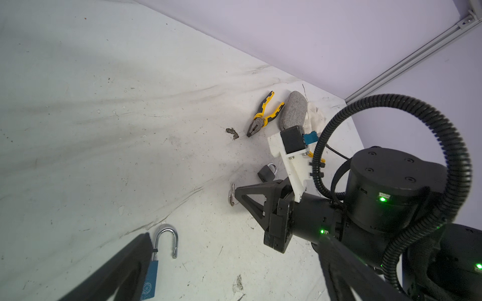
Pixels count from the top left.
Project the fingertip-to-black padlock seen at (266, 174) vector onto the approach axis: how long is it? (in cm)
That'd be 22.7 cm.
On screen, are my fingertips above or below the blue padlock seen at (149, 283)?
The fingertips appear above the blue padlock seen at (149, 283) in the 2D image.
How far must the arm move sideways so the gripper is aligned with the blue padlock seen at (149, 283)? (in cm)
Roughly 10.0 cm left.
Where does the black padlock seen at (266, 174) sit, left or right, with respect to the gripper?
Right, as far as I can tell.
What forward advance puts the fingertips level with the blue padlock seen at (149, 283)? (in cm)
Close to 5.0 cm.
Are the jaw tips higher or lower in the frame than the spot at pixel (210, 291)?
The jaw tips are higher in the frame.
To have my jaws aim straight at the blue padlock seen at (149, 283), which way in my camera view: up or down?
Down, as the camera sees it.
